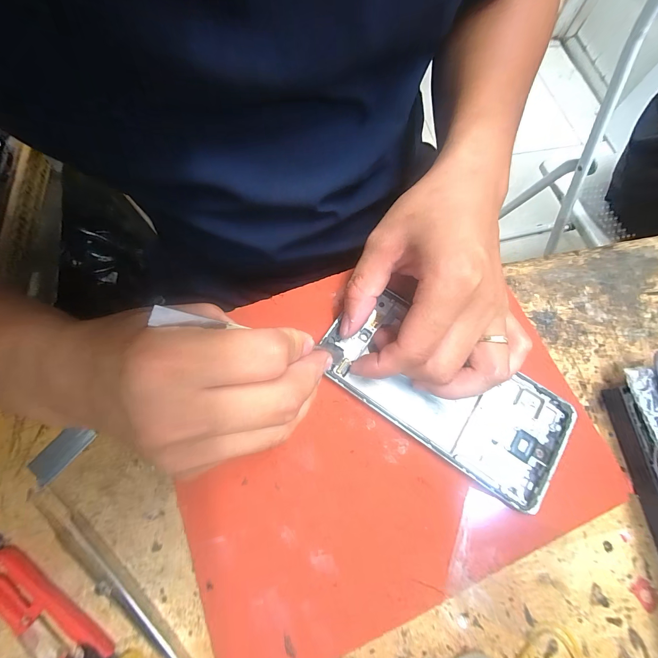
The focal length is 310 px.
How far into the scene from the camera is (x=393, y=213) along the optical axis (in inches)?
7.52

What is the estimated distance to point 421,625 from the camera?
168mm

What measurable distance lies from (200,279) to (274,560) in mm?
276

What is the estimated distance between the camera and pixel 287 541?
0.175 m

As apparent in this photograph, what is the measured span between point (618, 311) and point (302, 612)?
0.952ft

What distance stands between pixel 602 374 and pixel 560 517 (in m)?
0.102

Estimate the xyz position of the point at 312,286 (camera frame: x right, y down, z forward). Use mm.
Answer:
(-12, -31, 223)

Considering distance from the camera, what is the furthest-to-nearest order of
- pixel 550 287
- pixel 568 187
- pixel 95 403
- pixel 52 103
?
pixel 568 187 > pixel 550 287 > pixel 52 103 > pixel 95 403

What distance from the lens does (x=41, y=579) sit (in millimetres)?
167

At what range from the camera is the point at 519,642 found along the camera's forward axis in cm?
16.6

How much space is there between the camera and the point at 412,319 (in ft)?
0.540

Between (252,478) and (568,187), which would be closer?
(252,478)

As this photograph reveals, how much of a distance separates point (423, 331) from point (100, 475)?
20.8 cm

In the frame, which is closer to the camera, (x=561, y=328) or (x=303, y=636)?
(x=303, y=636)

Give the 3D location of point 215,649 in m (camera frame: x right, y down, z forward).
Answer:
(-0.059, 0.166, 0.160)

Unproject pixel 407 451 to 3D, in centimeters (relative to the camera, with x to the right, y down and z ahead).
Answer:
(4.9, 7.6, 19.2)

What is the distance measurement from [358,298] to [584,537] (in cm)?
19.6

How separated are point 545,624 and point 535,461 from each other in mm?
84

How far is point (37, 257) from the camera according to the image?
16.39 inches

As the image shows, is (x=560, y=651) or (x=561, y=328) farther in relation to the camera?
(x=561, y=328)

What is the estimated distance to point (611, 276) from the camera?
0.239 metres

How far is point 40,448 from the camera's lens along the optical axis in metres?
0.189

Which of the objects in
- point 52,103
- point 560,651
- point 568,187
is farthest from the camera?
point 568,187
